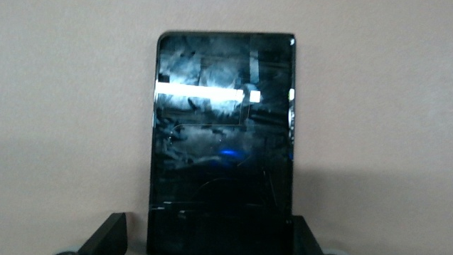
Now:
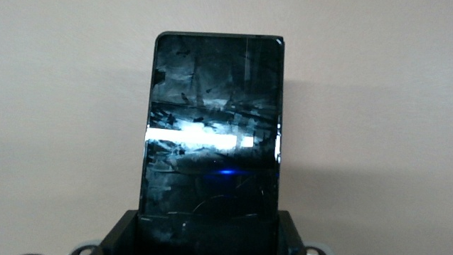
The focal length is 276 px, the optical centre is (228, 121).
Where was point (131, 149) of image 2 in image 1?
[65, 159]
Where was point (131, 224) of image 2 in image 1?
on the gripper
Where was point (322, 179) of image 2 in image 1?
[345, 207]
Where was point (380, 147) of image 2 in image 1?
[429, 160]
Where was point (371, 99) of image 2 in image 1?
[415, 90]
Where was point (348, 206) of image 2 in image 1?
[382, 247]
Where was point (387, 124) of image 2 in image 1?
[438, 127]
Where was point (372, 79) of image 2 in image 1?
[415, 62]
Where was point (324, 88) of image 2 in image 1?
[347, 74]
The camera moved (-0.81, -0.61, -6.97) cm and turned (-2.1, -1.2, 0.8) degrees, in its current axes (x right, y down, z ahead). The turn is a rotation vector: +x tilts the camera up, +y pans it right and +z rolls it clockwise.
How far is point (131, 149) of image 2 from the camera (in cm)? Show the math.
Same point in image 1: (65, 159)
Lens distortion: small
Without the rotation = (65, 159) rotated by (2.1, 1.2, -0.8) degrees = (74, 151)
Disparity in x = 74 − 131 = -57 px
Pixels from centre = 74 − 228 = -154 px
Depth = (focal length × move right − pixels from centre × move ahead) ÷ disparity = (276 × (-0.81) − (-154) × (-6.97)) ÷ (-57) = (-223.56 − 1073.38) ÷ (-57) = -1296.94 ÷ (-57) = 22.8 cm
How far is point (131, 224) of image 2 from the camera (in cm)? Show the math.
Same point in image 1: it moves with the camera, so can't triangulate
Depth ≈ 13.8 cm
